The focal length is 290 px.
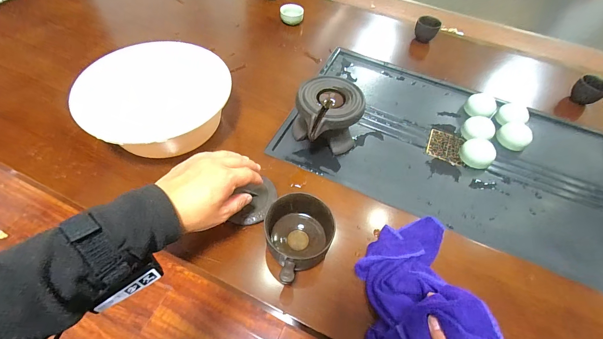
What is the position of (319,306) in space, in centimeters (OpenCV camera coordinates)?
(2.3, 17.6, 36.8)

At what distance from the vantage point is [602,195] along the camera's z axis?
0.507m

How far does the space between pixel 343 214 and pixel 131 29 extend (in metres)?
0.637

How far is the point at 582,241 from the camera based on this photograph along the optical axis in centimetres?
43.5

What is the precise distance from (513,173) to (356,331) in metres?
0.407

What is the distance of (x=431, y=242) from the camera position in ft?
1.345

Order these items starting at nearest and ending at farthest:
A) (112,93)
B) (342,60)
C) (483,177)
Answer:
1. (112,93)
2. (483,177)
3. (342,60)

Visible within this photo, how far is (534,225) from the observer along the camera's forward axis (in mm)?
455

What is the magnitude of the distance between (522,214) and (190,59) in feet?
1.988

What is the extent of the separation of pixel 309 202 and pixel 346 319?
0.154 metres

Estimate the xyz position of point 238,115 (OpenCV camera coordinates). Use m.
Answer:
(-0.116, -0.100, 0.528)

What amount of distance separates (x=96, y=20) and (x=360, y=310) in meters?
0.798

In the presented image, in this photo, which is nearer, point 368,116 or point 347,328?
point 347,328

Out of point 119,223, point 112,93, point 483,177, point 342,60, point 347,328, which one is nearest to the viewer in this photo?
point 119,223

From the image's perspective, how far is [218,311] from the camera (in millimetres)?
955

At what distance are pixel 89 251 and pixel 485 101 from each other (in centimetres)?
68.1

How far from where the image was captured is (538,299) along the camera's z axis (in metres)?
0.385

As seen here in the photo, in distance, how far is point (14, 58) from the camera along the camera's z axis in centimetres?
55.7

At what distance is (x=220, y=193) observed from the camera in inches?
12.62

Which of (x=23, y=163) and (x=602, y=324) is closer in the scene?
(x=602, y=324)

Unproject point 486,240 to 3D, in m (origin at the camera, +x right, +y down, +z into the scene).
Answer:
(0.284, 0.108, 0.437)

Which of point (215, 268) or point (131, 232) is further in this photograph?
point (215, 268)

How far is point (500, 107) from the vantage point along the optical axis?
0.587 m
